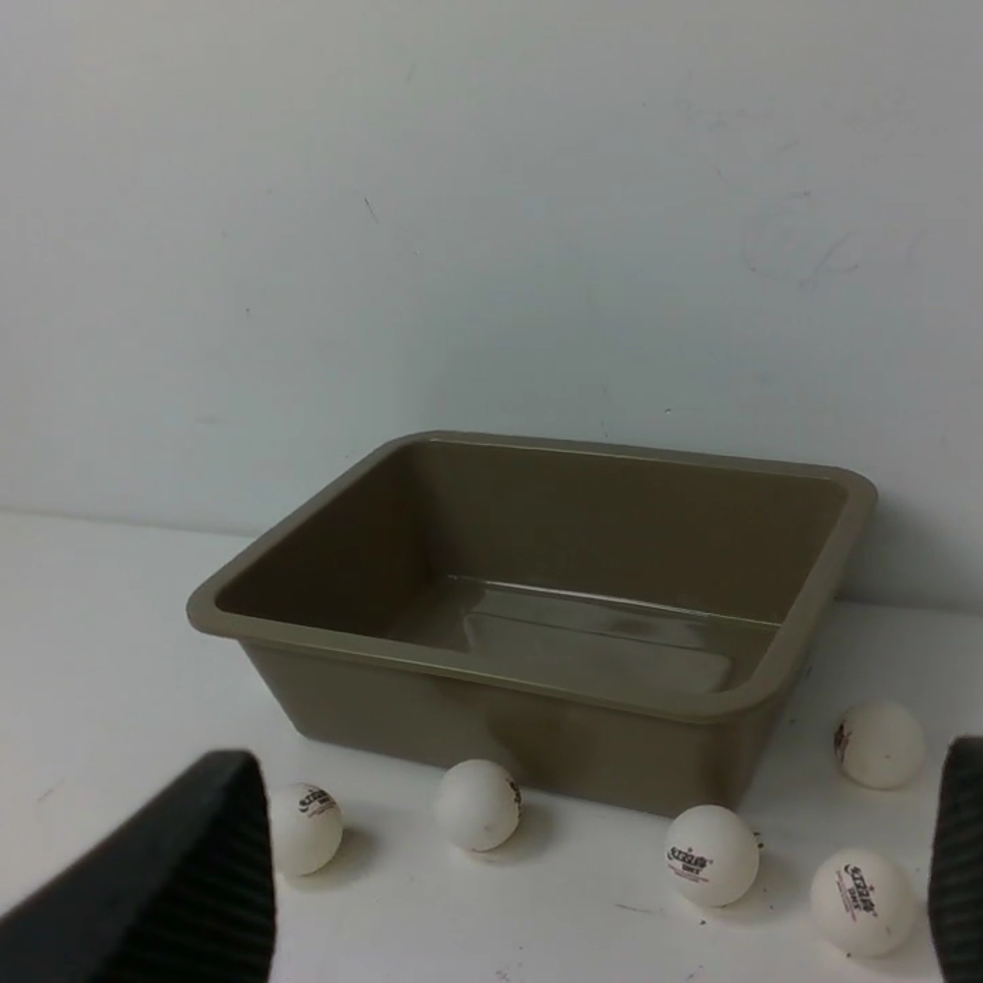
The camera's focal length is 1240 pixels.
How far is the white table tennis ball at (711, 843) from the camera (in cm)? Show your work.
Actual size ~ 4.0 cm
Edge pixels: (711, 804), (711, 905)
Apparent size = 905 - 804 = 101 px
Distance = focal length * actual size / apparent size = 1240 * 4.0 / 101 = 49.1 cm
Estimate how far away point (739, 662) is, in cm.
67.5
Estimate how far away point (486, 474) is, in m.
0.748
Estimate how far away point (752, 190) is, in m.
0.637
